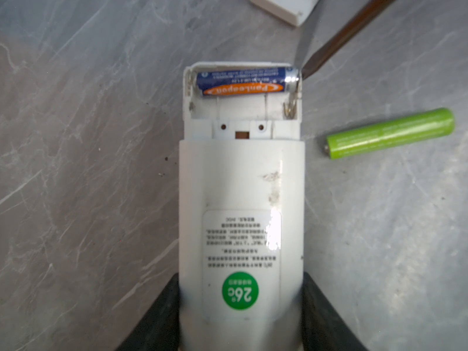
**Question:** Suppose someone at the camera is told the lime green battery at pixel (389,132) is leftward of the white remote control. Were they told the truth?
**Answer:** No

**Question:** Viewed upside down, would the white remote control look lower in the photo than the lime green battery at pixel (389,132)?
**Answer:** No

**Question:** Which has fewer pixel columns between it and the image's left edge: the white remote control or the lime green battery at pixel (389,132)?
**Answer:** The white remote control

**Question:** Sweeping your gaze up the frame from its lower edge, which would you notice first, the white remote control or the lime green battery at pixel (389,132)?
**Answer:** The white remote control

